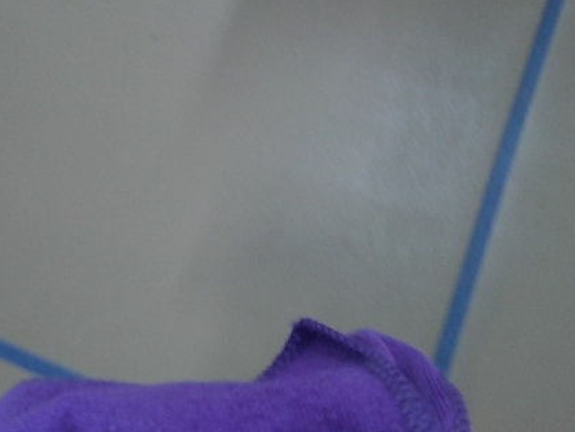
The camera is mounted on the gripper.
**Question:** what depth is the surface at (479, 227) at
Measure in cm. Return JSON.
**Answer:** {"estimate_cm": 35.7}

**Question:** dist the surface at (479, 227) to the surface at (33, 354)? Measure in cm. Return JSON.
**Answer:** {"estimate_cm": 25.4}

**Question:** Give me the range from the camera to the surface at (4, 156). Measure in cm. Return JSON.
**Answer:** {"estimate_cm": 37.8}

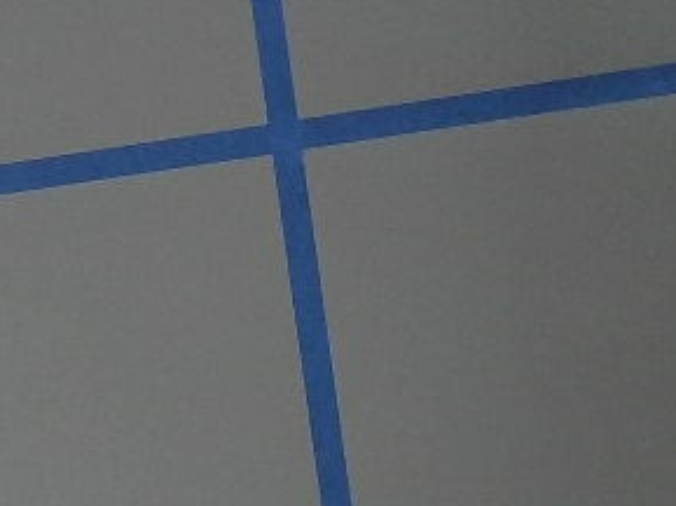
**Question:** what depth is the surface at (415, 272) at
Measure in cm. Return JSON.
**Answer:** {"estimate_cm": 36.1}

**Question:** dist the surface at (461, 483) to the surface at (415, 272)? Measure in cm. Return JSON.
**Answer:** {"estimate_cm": 7.0}

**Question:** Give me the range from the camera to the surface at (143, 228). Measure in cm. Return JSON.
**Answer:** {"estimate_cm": 35.3}

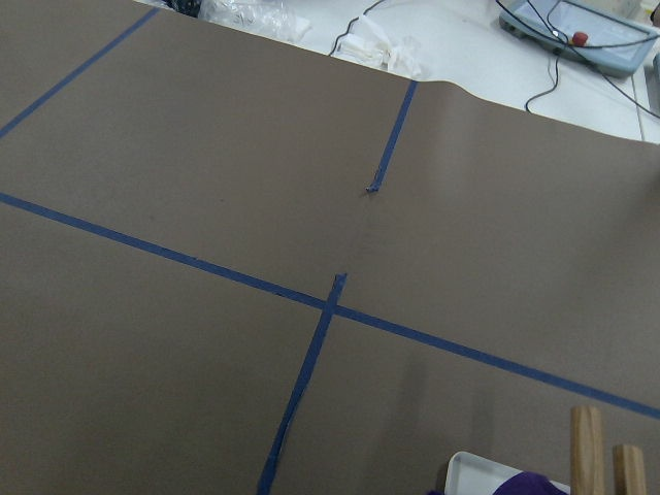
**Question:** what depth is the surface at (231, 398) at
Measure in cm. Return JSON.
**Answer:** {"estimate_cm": 37.9}

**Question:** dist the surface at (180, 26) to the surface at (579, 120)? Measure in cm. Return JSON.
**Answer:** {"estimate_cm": 62.5}

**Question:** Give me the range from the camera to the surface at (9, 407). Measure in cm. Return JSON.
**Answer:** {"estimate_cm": 36.4}

